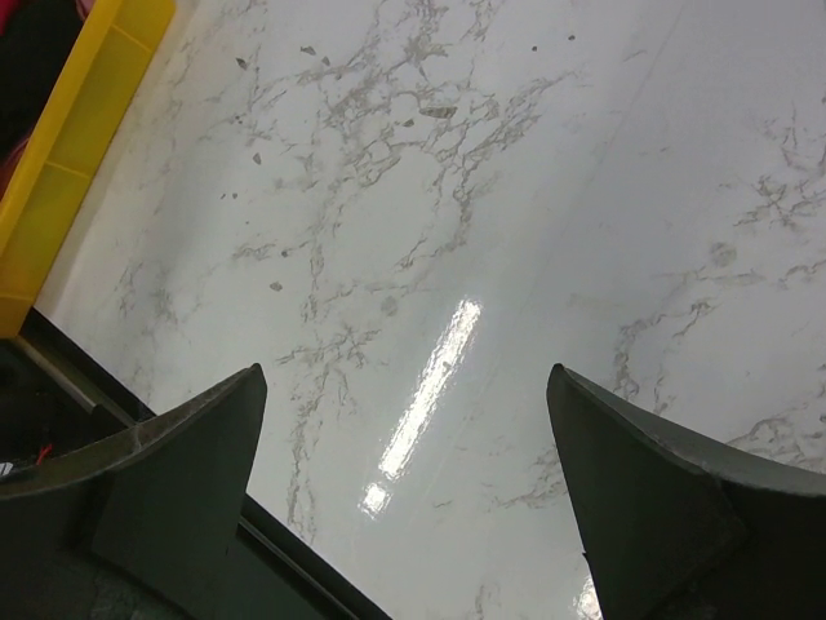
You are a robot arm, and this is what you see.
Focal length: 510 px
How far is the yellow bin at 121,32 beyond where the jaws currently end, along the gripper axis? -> Approximately 36.0 cm.
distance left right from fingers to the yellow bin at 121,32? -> Left by 23.3 cm.
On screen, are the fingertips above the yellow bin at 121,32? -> No.
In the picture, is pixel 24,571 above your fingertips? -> No.
